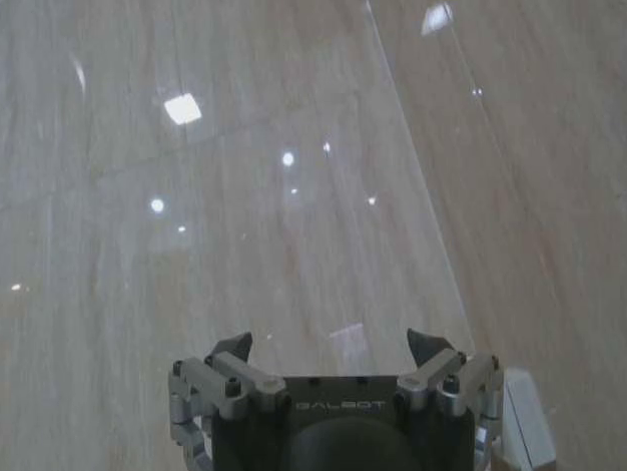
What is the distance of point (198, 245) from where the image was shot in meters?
0.686

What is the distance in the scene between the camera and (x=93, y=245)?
700mm

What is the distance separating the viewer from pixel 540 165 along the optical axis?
369 mm

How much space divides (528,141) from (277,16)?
0.651 metres

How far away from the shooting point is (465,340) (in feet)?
1.909

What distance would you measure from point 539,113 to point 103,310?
779 millimetres

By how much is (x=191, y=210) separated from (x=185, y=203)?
0.066 ft

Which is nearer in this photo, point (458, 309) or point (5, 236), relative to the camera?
point (458, 309)

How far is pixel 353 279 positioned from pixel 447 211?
20.9cm

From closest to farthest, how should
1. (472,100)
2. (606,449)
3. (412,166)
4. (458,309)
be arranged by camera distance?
(606,449) → (472,100) → (458,309) → (412,166)

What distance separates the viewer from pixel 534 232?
39.9cm

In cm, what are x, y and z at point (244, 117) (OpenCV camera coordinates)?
(-15.8, -20.5, 75.8)

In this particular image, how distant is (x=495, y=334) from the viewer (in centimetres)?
53.2

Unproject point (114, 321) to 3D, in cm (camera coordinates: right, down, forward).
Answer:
(-40.1, 13.0, 65.1)

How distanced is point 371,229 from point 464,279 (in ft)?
0.629

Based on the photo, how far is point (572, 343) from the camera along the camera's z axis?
367 mm

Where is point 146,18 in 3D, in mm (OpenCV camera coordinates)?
(-433, -423, 848)

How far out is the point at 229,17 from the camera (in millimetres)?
832

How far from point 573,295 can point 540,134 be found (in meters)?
0.141

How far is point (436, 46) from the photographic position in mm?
557

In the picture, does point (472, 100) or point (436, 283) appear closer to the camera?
point (472, 100)

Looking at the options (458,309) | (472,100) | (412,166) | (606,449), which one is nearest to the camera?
(606,449)

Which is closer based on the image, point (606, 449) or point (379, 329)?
point (606, 449)
